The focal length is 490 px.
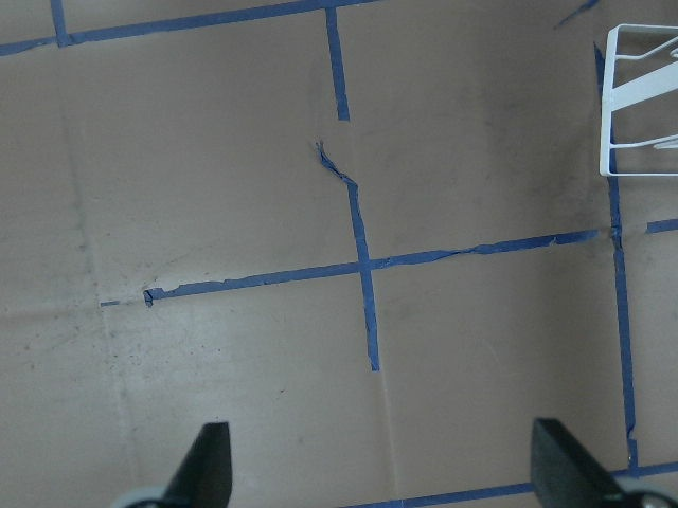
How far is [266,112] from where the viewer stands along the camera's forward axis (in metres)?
0.445

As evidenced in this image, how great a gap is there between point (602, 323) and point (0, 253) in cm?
57.0

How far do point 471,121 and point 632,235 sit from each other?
18.6 cm

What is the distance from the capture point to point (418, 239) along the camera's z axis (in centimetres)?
45.7

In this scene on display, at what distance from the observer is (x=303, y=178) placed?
451 mm

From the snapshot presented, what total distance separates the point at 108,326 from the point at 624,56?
1.762ft

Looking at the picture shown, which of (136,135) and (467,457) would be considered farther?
(467,457)

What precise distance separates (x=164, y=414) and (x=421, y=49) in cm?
41.7

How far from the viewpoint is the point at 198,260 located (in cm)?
45.7

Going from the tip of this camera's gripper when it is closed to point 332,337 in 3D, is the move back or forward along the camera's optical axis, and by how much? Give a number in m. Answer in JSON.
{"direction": "forward", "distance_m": 0.305}

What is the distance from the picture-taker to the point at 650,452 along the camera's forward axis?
47.7 centimetres

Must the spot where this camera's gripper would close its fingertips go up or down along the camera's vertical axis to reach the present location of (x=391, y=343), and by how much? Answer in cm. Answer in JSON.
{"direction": "down", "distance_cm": 2.8}

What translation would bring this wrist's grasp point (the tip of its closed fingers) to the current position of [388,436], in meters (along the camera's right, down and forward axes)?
(0.031, 0.120, 0.314)

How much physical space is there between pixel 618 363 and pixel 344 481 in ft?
0.943

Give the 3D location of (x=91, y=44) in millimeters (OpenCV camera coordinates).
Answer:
(-228, -186, 439)

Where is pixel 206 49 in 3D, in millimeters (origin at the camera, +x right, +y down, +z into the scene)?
(-125, -182, 440)

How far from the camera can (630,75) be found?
0.446 meters

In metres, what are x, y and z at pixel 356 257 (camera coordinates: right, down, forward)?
(0.010, 0.006, 0.458)

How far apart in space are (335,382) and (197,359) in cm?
13.3

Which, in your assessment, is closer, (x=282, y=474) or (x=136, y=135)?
(x=136, y=135)

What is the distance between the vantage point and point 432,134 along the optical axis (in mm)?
448

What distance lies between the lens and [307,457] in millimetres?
475

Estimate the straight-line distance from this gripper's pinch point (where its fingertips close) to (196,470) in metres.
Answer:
0.064

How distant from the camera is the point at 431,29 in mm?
440

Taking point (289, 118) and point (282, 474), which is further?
point (282, 474)
